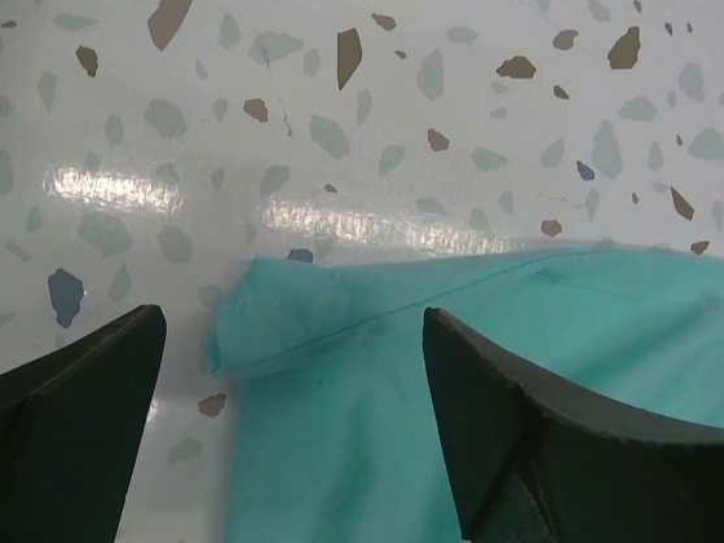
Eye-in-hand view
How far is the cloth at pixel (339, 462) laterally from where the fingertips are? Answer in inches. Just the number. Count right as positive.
0.6
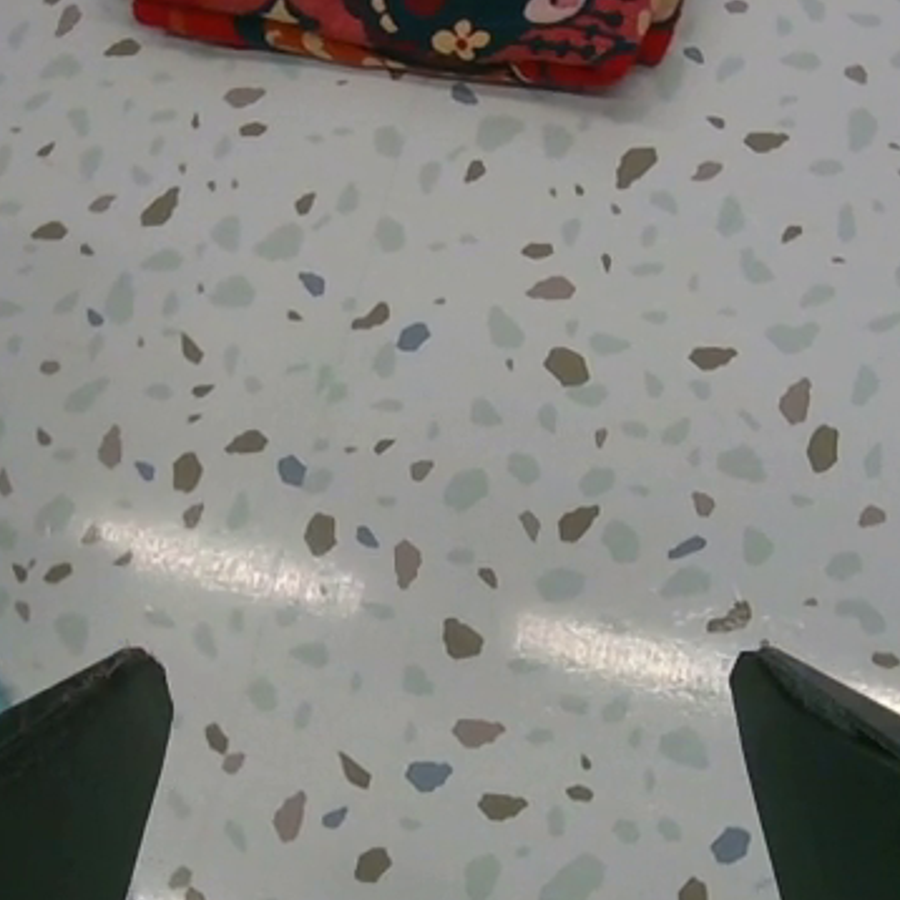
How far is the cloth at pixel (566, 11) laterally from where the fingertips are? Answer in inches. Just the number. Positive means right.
1.9
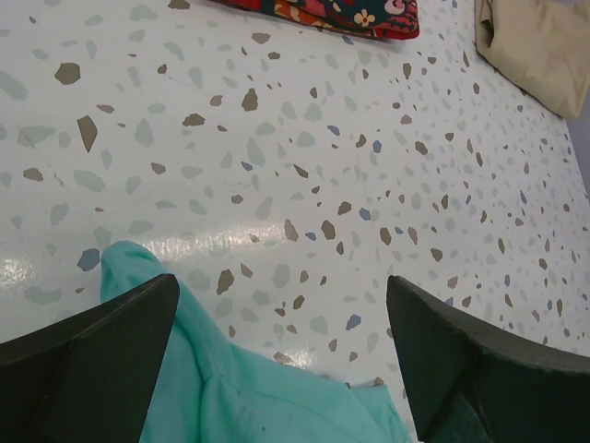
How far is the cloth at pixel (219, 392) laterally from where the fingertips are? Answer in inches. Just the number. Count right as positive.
-1.7
